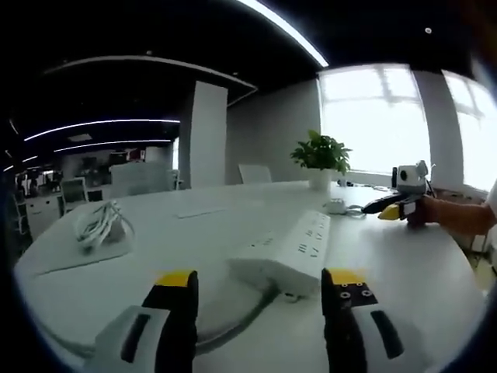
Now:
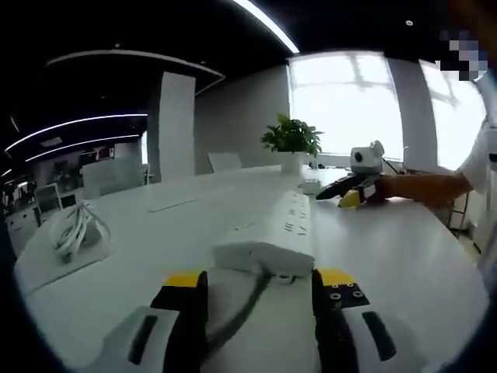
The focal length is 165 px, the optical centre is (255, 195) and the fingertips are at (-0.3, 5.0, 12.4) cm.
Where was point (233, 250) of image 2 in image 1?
[245, 265]
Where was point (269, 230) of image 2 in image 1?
[282, 249]
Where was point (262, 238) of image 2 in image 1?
[275, 257]
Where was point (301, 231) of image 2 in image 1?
[314, 252]
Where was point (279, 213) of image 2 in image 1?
[297, 232]
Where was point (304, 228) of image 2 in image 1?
[317, 250]
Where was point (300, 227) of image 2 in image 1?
[313, 248]
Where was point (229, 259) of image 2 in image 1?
[240, 273]
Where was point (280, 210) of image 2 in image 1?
[298, 229]
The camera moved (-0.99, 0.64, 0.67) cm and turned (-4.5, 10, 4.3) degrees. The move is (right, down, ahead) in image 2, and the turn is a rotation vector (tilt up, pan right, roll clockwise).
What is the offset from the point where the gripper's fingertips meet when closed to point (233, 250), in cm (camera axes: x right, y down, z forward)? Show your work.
In image 1: (245, 265)
Lens distortion: too large to triangulate
Depth ≈ 13.3 cm
Right of the camera ≈ -1.9 cm
Down from the camera ≈ 4.6 cm
From the fingertips = (right, down, depth) - fingertips = (-1.9, 4.6, 13.3) - (-0.3, 5.0, 12.4) = (-1.6, -0.4, 0.9) cm
Between the fingers? maybe
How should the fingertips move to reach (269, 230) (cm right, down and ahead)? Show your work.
In image 1: (282, 249)
Lens distortion: too large to triangulate
Depth ≈ 14.4 cm
Right of the camera = (x - centre x) * depth / focal length = (269 - 255) * 14.4 / 165 = 1.2 cm
Down from the camera = (y - centre y) * depth / focal length = (230 - 195) * 14.4 / 165 = 3.1 cm
From the fingertips = (right, down, depth) - fingertips = (1.2, 3.1, 14.4) - (-0.3, 5.0, 12.4) = (1.5, -1.9, 2.0) cm
Between the fingers? no
